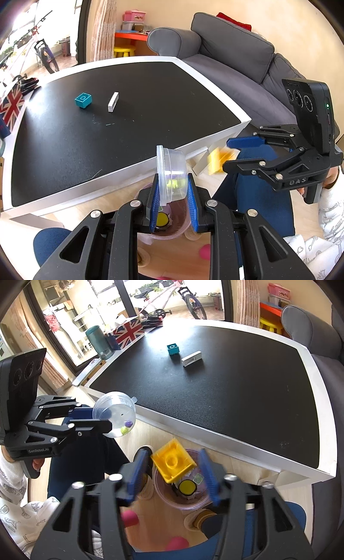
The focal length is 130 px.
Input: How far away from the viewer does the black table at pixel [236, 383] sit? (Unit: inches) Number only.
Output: 9.5
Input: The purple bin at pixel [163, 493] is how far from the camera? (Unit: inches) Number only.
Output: 16.3
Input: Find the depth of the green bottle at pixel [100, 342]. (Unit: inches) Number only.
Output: 15.7
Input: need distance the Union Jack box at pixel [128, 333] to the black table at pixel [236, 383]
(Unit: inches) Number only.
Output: 19.1
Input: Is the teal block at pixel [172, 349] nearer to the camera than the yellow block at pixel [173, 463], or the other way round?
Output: yellow block
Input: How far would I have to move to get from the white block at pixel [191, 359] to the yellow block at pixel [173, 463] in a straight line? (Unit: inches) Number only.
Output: 10.5
